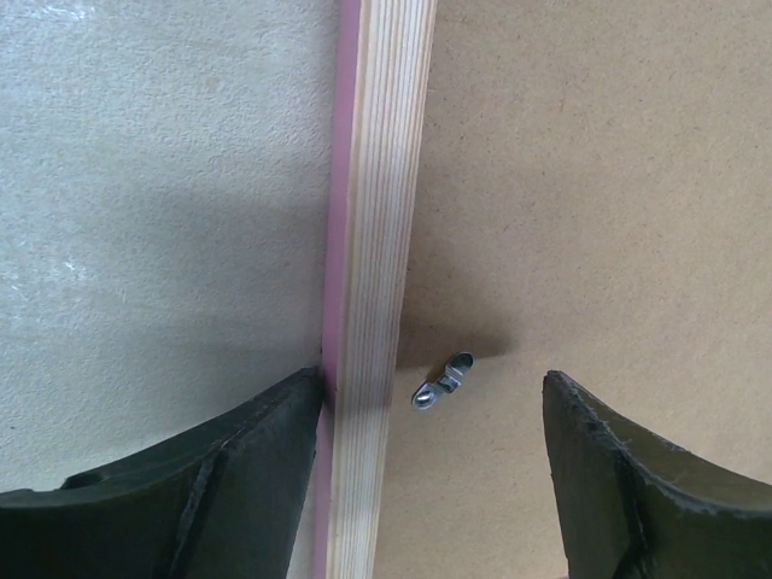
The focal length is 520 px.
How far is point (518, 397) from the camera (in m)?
0.180
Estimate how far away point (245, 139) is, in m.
0.115
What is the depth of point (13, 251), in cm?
10.6
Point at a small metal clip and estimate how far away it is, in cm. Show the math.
Pixel: (445, 385)
Opposite edges: (416, 407), (472, 356)
Apparent span = √((472 - 416)² + (407 - 356)²) = 76 px
Real span ≈ 2.3 cm
Depth = focal length · real span / apparent span = 520 · 2.3 / 76 = 15.7 cm
